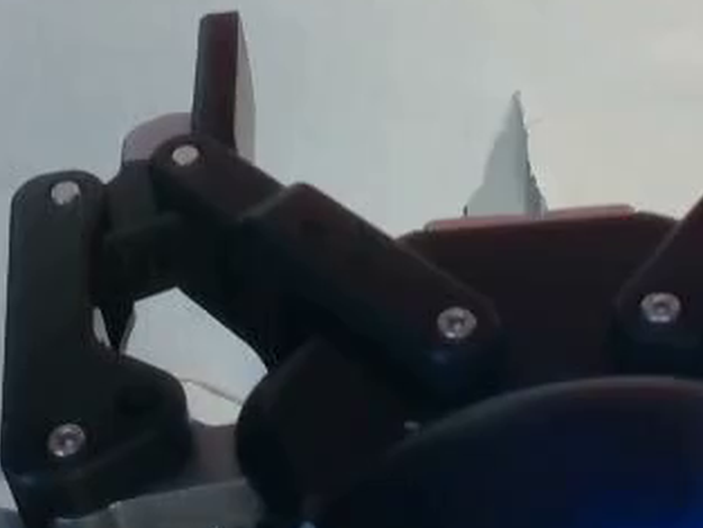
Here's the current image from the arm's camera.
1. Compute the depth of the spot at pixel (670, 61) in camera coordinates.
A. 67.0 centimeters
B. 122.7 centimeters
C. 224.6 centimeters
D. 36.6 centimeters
A
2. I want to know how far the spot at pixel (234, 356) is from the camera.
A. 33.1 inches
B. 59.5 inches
A
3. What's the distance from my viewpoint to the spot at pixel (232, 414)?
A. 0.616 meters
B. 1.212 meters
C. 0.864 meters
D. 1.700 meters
C
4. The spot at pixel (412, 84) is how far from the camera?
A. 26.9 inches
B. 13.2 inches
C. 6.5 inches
A
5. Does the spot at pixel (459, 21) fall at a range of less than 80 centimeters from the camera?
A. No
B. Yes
B
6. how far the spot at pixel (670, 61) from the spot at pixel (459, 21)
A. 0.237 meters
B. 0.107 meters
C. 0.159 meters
B
